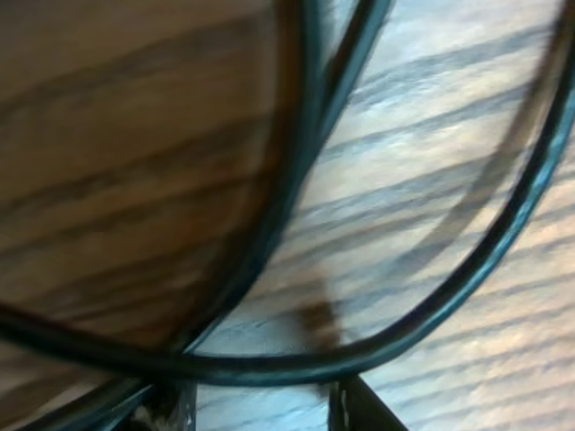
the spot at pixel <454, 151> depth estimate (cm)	8.6
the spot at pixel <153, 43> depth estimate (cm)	7.4
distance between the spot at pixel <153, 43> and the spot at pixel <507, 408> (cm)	10.2
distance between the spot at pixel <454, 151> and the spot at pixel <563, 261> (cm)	3.4
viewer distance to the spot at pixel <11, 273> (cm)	8.3
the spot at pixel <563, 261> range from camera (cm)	9.7
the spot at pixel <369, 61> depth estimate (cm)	7.9
